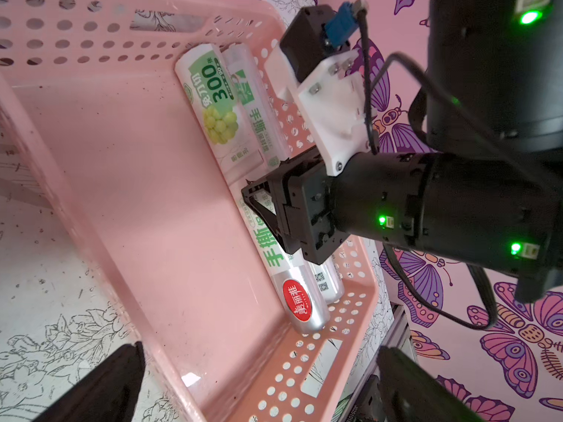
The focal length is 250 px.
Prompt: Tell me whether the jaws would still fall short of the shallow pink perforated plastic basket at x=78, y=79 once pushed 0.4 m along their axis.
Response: Nope.

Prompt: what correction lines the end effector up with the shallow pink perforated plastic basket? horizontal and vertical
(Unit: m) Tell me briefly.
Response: Just 0.139 m to the left and 0.091 m up.

